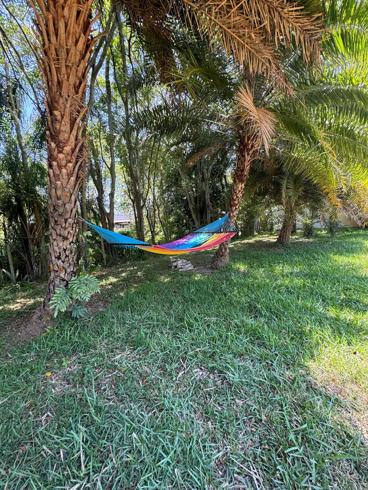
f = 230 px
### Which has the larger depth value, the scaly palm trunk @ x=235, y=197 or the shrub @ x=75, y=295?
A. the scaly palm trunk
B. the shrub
A

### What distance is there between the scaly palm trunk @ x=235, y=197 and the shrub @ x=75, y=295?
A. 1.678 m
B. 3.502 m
B

